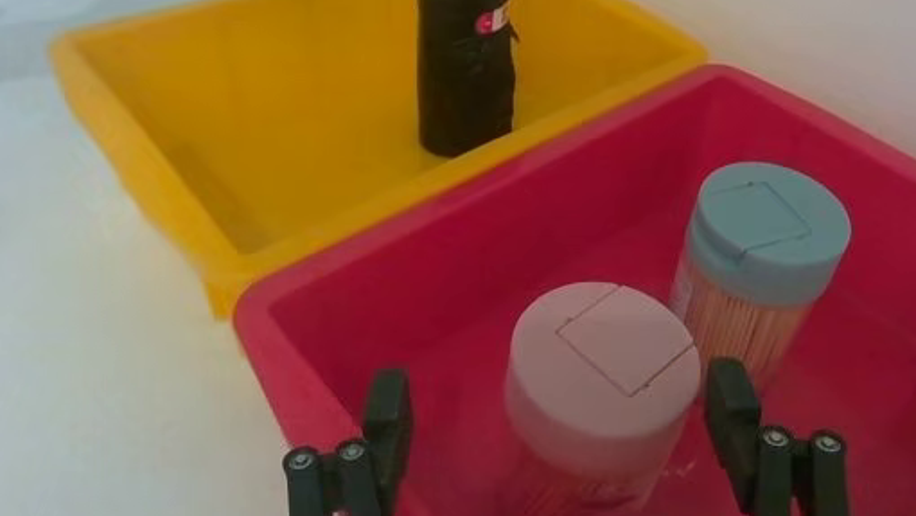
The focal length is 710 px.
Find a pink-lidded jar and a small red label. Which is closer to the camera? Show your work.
Pink-lidded jar: pixel (602, 378), depth ≈ 17.1 cm
Small red label: pixel (491, 22), depth ≈ 30.2 cm
Compare the depths: 17.1 < 30.2
Answer: pink-lidded jar
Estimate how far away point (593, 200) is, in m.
0.288
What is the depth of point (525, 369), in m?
0.171
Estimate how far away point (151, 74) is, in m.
0.306
